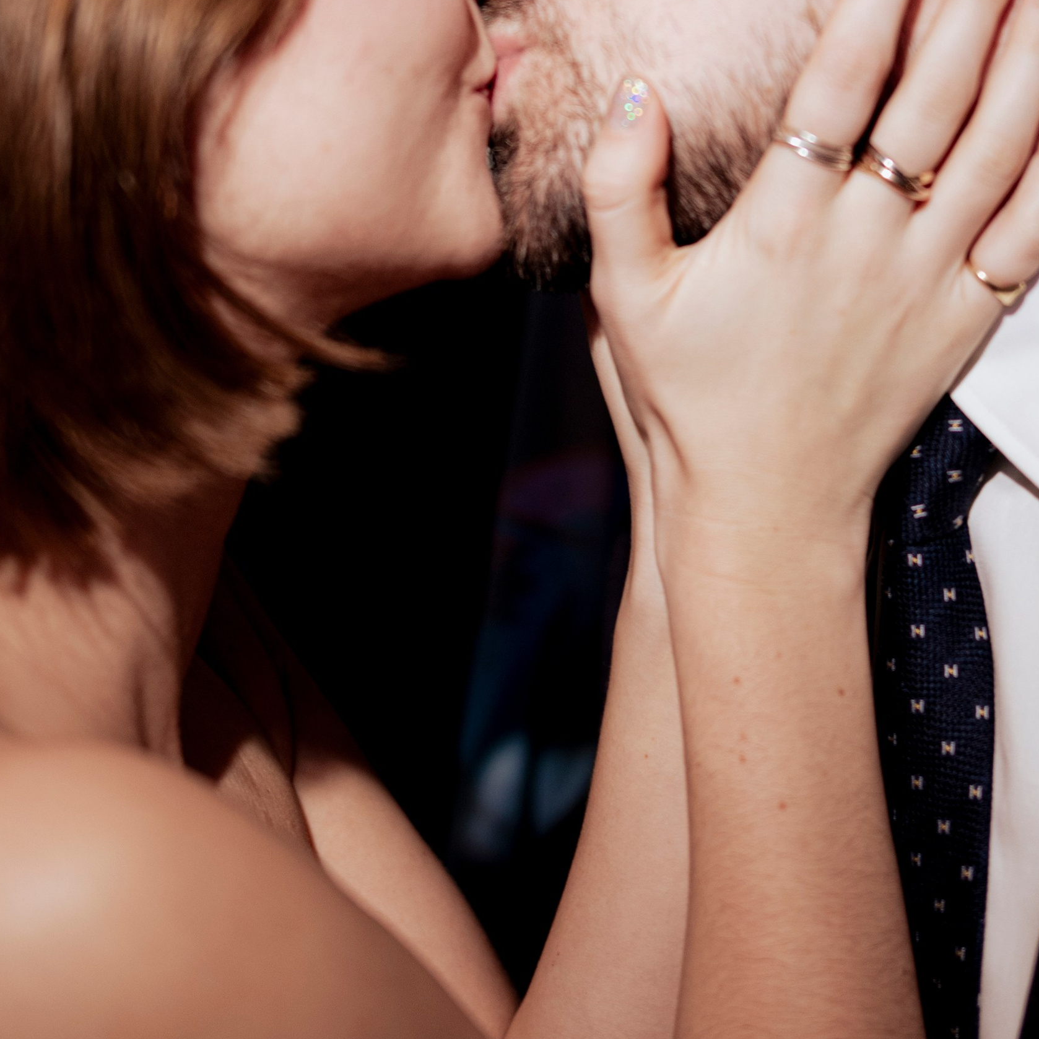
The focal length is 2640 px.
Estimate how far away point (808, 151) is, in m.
0.66
